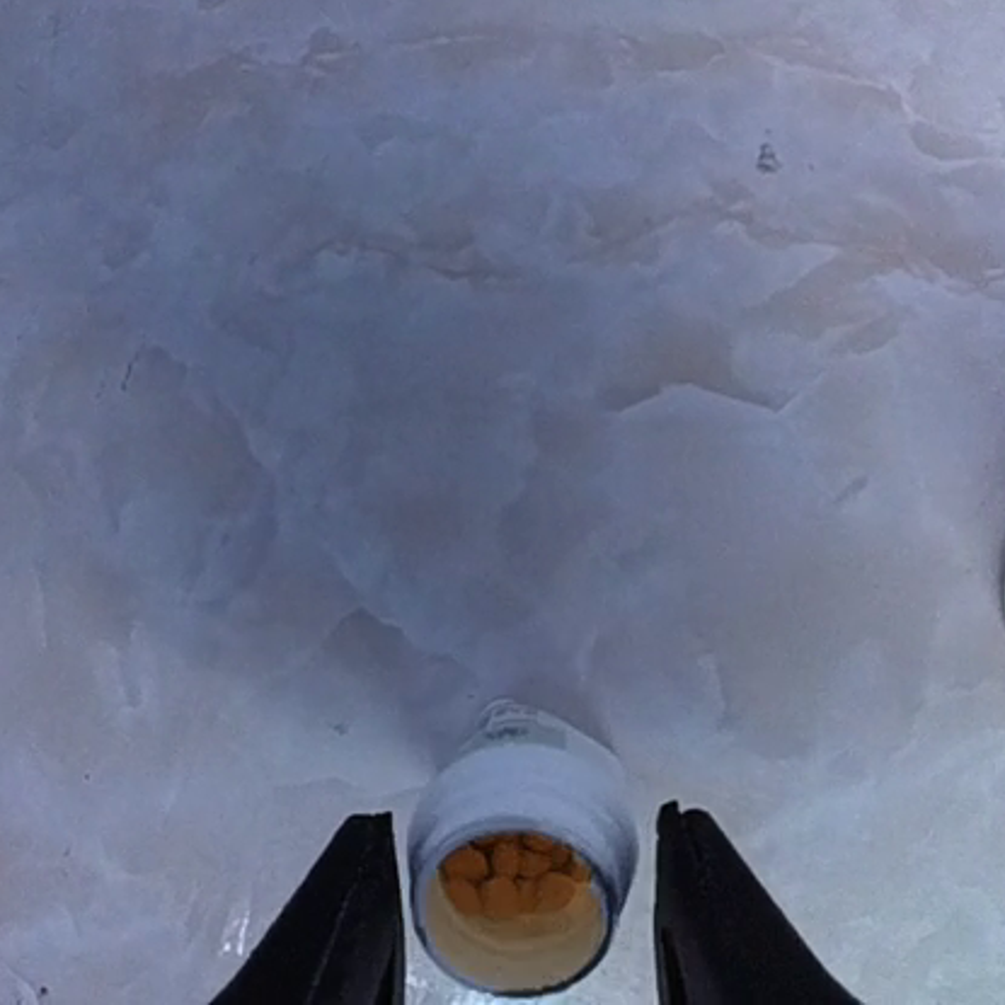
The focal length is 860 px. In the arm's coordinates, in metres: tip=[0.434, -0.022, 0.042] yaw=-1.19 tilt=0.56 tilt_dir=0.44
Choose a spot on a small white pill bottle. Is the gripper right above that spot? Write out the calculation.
Small white pill bottle: pixel (521, 836)
Spot straight below the gripper: (526, 848)
Offset right in the picture ≈ -0.001 m
Offset up in the picture ≈ 0.007 m
Picture right, in the arm's axes = (cos(yaw), sin(yaw)) = (cos(-1.19), sin(-1.19)) = (0.372, -0.928)
Picture up, in the arm's axes = (-sin(yaw), cos(yaw)) = (0.928, 0.372)
Move = offset right · picture right + offset up · picture up = -0.001 · (0.372, -0.928) + 0.007 · (0.928, 0.372) = (0.006, 0.004) m
Goal = tip + move = (0.434, -0.022) + (0.006, 0.004) = (0.440, -0.018) m
Distance to move = √(0.006² + 0.004²) = 0.007 m
Lined up (within 0.02 m)? 0.007 < 0.02, so yes
